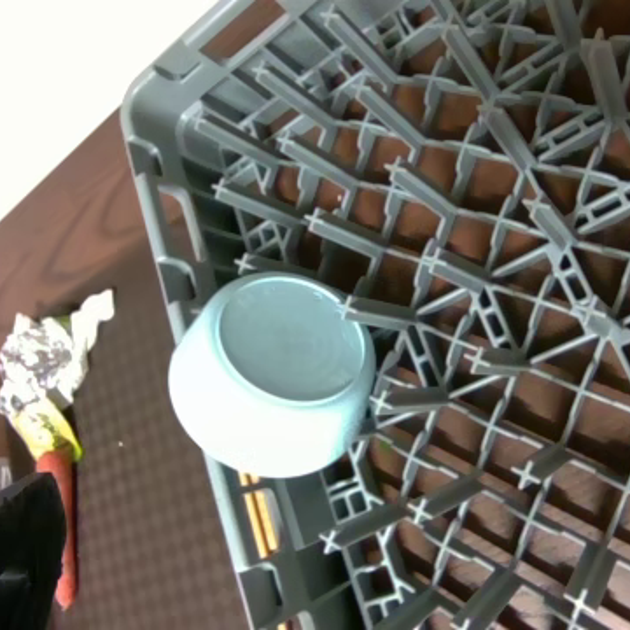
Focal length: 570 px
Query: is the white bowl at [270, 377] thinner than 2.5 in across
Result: no
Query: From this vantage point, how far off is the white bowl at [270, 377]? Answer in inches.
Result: about 11 in
